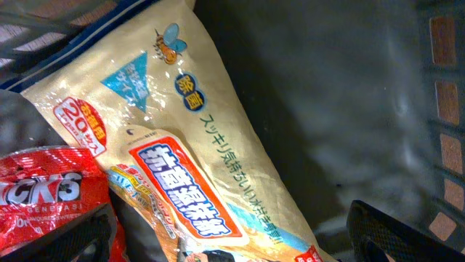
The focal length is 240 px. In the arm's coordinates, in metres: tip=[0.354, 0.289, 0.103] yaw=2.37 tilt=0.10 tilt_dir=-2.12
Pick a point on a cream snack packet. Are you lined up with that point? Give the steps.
Cream snack packet: at (139, 102)
Going straight down, the gripper lands at: (234, 161)
Error right in the image ≈ -0.054 m
Error up in the image ≈ 0.033 m
Image right, in the arm's axes = (cos(yaw), sin(yaw)) = (cos(2.37), sin(2.37)) = (-0.717, 0.697)
Image up, in the arm's axes = (-sin(yaw), cos(yaw)) = (-0.697, -0.717)
Move = error right · image right + error up · image up = -0.054 · (-0.717, 0.697) + 0.033 · (-0.697, -0.717) = (0.016, -0.061) m
Target = tip + move = (0.354, 0.289) + (0.016, -0.061) = (0.370, 0.228) m
Distance to move = √(0.016² + (-0.061)²) = 0.063 m
Lined up (within 0.02 m)? 0.063 ≥ 0.02, so no
